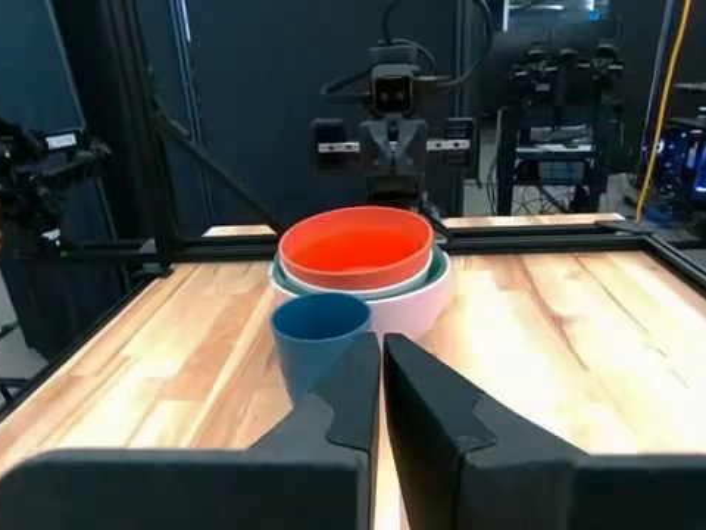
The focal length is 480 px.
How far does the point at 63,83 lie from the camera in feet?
4.668

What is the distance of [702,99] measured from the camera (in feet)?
10.793

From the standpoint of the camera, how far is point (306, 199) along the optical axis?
61.83 inches

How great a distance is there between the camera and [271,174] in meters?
1.560

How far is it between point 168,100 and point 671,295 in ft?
4.802

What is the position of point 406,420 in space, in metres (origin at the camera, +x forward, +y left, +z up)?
(0.083, -0.009, -0.027)

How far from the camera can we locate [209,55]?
4.788 ft

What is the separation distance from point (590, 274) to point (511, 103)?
83.65 inches

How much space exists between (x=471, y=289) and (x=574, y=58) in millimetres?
2082

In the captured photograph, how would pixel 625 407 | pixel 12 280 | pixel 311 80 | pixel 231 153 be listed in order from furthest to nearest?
pixel 12 280 → pixel 231 153 → pixel 311 80 → pixel 625 407

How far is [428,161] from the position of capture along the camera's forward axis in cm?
55.2

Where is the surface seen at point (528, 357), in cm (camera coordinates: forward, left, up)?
(47.8, -17.3, -9.1)

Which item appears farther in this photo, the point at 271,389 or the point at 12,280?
the point at 12,280

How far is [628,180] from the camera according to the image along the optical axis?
162.49 inches

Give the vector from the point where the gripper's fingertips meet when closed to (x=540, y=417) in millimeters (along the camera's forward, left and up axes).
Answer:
(290, -149, -107)

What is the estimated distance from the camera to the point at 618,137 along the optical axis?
257.2cm

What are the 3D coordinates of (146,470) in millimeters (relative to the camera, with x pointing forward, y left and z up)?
(33, 15, -15)

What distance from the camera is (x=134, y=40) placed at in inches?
25.41

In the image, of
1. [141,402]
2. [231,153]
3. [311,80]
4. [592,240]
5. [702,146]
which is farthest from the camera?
[702,146]

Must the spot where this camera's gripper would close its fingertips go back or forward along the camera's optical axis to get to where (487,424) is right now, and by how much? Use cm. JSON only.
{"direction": "back", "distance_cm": 4.5}

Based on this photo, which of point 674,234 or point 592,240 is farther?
point 674,234

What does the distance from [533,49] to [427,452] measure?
264.9 centimetres

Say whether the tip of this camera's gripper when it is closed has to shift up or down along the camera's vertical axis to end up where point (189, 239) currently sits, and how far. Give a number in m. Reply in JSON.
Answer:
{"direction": "up", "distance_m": 0.064}

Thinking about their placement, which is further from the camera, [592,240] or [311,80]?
[311,80]

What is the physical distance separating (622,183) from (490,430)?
4.790 metres

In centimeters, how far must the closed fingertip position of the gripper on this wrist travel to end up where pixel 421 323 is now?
34.0

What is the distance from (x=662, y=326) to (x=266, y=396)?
0.422 m
